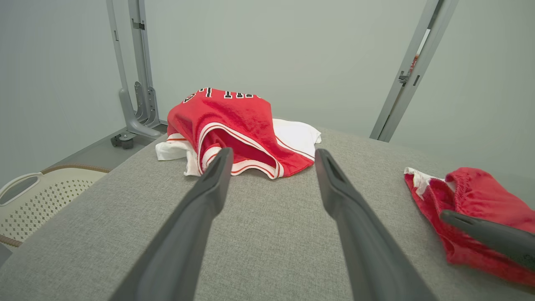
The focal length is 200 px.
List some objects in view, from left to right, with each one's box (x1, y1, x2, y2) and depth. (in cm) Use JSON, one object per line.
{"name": "gray metal rolling stand", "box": [107, 0, 161, 149], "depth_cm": 99.5}
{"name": "red cloth garment", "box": [168, 88, 314, 179], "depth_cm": 28.9}
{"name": "red cloth garment", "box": [405, 168, 535, 286], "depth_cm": 26.0}

